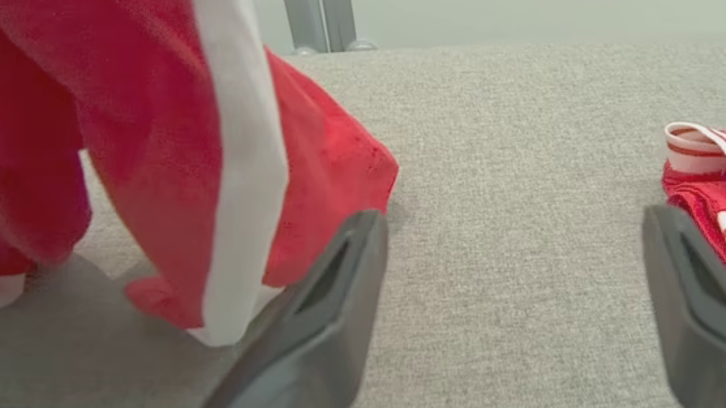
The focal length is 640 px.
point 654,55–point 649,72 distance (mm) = 31
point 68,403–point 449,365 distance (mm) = 120
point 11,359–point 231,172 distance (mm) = 152
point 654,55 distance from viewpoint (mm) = 395
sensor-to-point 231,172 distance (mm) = 135
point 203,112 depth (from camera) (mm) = 129
